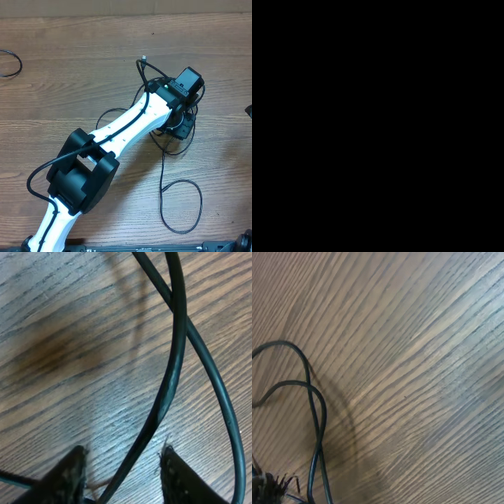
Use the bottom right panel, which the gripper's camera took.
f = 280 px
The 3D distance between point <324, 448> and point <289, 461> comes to sixty-seven millimetres.
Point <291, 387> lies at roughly three hundred thirty-nine millimetres from the camera.
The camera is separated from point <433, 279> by two hundred twenty-two millimetres.
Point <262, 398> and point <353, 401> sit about one hundred forty-three millimetres from each other.
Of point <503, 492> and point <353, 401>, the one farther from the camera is point <353, 401>.
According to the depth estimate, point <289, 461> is three hundred sixty-four millimetres from the camera.
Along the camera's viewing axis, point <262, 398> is three hundred seventy-two millimetres out.
